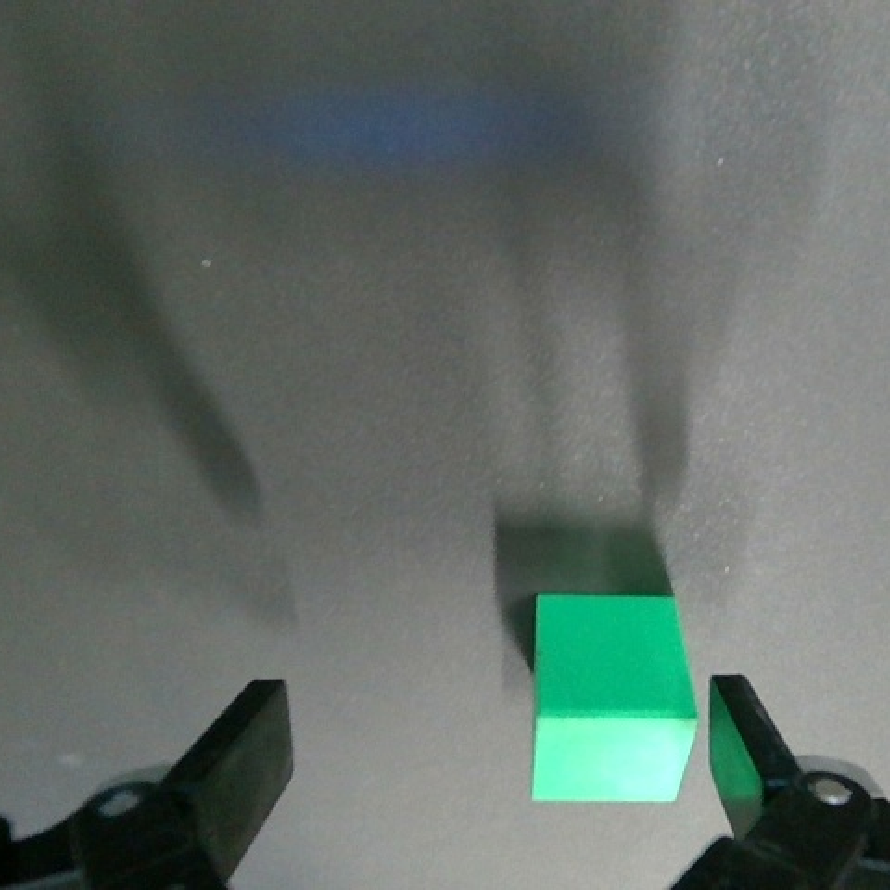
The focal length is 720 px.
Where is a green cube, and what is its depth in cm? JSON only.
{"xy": [618, 714], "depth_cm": 14.8}
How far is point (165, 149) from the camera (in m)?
0.12
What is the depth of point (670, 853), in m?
0.25
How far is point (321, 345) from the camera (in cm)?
13.6
